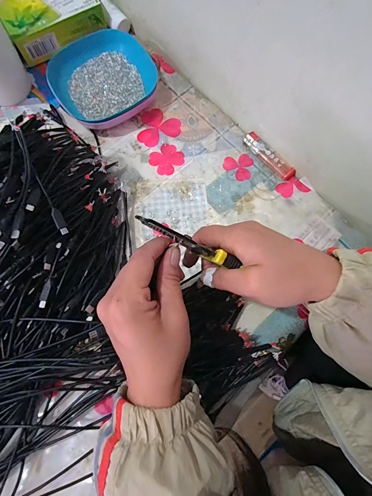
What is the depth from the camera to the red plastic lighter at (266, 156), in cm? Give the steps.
Opposite edges: (245, 135), (292, 178)
Real size across the view ≈ 8.9 cm
Apparent size = √((292 − 245)² + (178 − 135)²) = 64 px
Focal length ≈ 290 px
Distance from the camera = focal length × real size / apparent size = 290 × 8.9 / 64 = 40.3 cm
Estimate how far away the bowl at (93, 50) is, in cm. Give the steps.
Opposite edges: (60, 105), (147, 51)
Real size across the view ≈ 14.9 cm
Apparent size = √((147 − 60)² + (105 − 51)²) = 102 px
Distance from the camera = focal length × real size / apparent size = 290 × 14.9 / 102 = 42.4 cm
